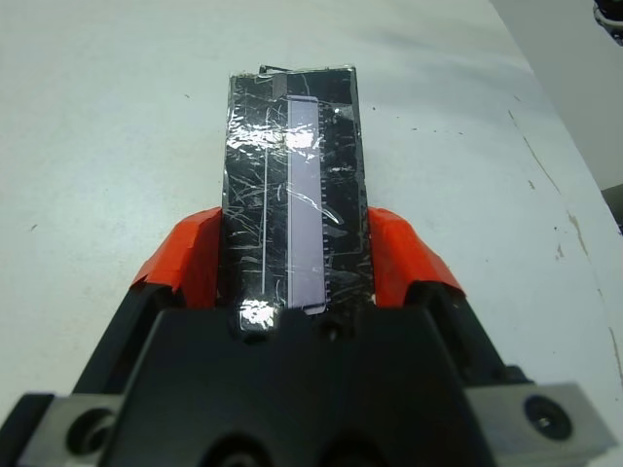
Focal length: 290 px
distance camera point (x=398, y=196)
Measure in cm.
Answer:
approx. 16.9 centimetres
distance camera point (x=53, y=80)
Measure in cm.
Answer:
approx. 15.0 centimetres
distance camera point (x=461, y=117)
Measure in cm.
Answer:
approx. 21.9 centimetres
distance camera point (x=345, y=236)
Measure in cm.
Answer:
approx. 11.0 centimetres
